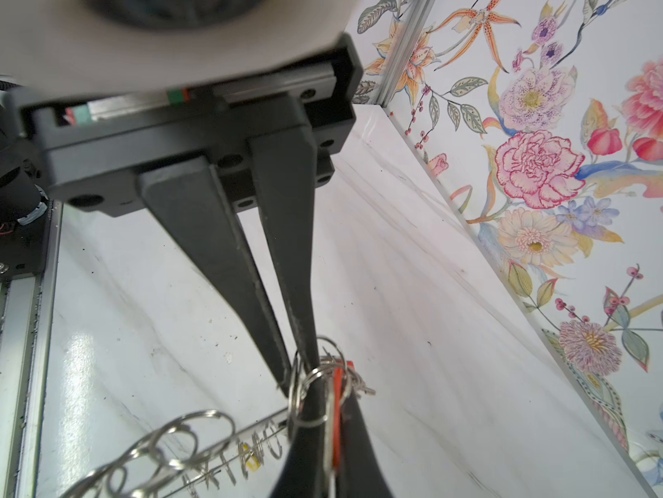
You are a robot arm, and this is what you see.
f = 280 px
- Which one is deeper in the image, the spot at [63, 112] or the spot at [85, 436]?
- The spot at [85, 436]
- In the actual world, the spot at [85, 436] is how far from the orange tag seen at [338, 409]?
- 0.347 meters
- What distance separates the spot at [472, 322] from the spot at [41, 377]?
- 0.590 meters
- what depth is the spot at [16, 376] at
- 0.291 meters
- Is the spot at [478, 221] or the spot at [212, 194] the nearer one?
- The spot at [212, 194]
